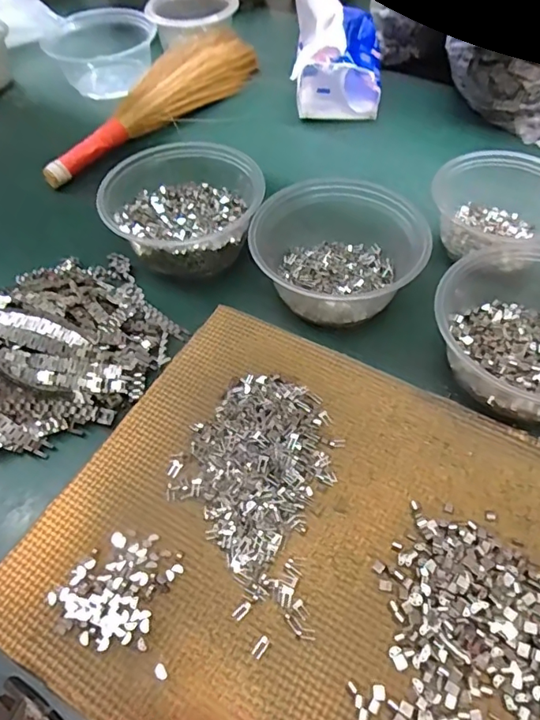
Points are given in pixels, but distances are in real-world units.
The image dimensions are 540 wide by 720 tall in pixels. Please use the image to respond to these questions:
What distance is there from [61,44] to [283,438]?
1.857 ft

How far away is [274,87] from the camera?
636 millimetres

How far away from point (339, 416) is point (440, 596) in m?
0.126

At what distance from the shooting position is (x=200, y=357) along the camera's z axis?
38.8 centimetres

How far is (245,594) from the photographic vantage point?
28.5cm

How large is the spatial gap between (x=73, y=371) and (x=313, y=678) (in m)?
0.240

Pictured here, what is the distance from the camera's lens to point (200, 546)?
30.3 cm

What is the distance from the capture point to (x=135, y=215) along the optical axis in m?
0.444

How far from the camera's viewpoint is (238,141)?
1.864 feet

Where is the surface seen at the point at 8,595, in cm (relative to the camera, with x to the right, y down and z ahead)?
(-14.7, 13.2, 28.8)

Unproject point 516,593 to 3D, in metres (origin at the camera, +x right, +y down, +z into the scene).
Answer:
(0.134, 0.127, 0.279)

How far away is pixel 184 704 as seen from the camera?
0.258m

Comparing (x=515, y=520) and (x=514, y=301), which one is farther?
(x=514, y=301)

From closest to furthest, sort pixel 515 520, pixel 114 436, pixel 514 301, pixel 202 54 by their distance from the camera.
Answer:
pixel 515 520 < pixel 114 436 < pixel 514 301 < pixel 202 54

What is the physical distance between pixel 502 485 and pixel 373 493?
8.1 cm

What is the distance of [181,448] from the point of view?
0.342m

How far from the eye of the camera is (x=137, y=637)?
0.274 m

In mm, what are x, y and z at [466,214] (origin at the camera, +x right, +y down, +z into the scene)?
(175, -130, 458)

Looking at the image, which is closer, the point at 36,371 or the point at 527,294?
the point at 36,371

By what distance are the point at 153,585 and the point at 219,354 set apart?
0.167 meters

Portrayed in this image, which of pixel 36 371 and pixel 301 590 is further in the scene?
pixel 36 371

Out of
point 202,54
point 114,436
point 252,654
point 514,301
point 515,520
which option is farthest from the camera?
point 202,54

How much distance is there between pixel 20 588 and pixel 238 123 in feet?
1.690
